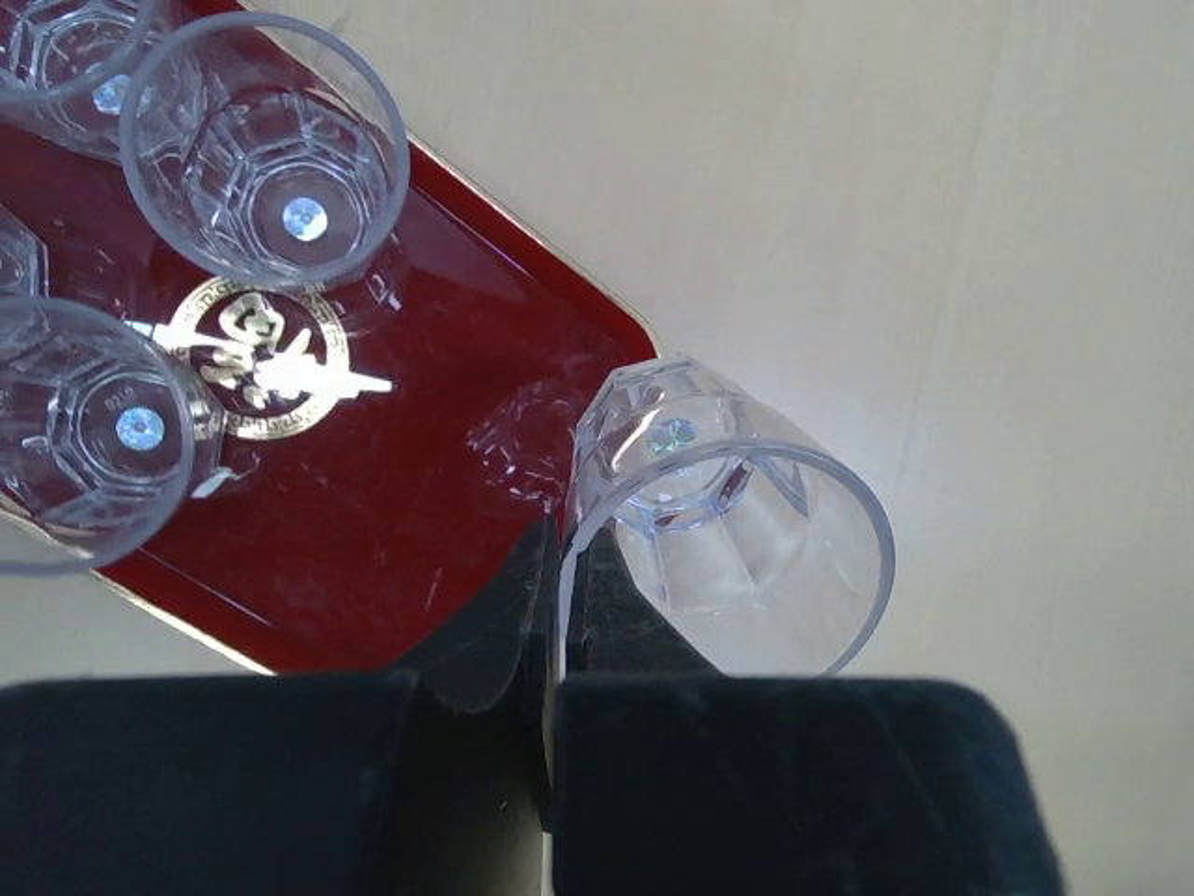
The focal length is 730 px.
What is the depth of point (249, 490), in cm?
24.0
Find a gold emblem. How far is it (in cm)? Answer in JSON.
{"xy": [267, 350], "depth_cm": 23.9}
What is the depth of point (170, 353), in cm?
23.1
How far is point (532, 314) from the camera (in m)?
0.259
